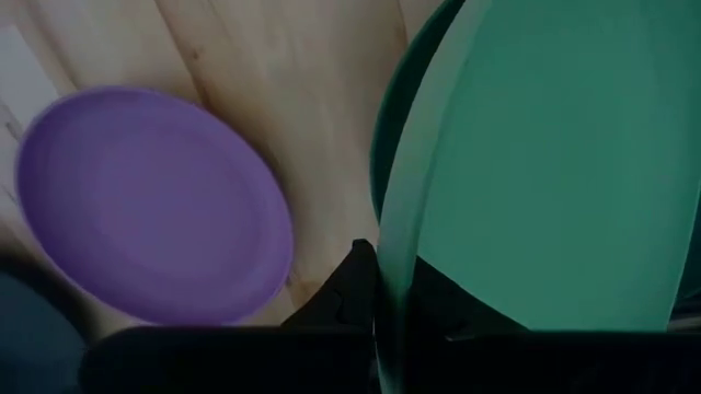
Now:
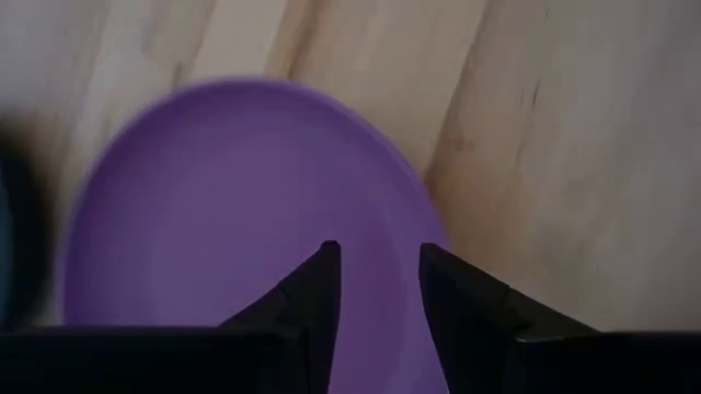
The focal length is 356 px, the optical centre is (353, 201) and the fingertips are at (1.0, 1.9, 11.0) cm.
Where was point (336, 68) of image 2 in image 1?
[93, 57]
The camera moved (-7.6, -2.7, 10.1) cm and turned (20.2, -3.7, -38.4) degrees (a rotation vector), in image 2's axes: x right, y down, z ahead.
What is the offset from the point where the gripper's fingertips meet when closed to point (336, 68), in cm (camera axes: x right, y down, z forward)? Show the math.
In image 1: (93, 57)
Lens distortion: small
Corrected for the turn = (93, 57) rotated by (-20.2, 3.7, 38.4) degrees = (240, 84)
Disparity in x = 240 - 336 = -96 px
Pixels from centre = 240 - 353 = -113 px
Depth = (focal length * move right - pixels from centre * move ahead) / disparity = (356 * (-7.6) - (-113) * 10.1) / (-96) = (-2705.6 - (-1141.3)) / (-96) = -1564.3 / (-96) = 16.3 cm
Right of the camera = (x - centre x) * depth / focal length = (336 - 353) * 16.3 / 356 = -0.8 cm
Down from the camera = (y - centre y) * depth / focal length = (68 - 201) * 16.3 / 356 = -6.1 cm
Offset = (right, down, depth) - fingertips = (-0.8, -6.1, 16.3) - (1.0, 1.9, 11.0) = (-1.8, -8.0, 5.3) cm
Would closing now pinch that exact spot? no
